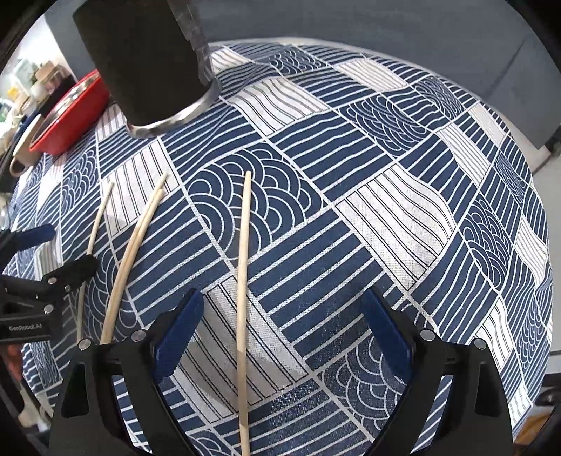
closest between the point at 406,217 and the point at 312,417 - The point at 312,417
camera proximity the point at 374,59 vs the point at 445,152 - The point at 445,152
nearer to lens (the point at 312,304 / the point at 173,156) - The point at 312,304
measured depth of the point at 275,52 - 21.8 cm
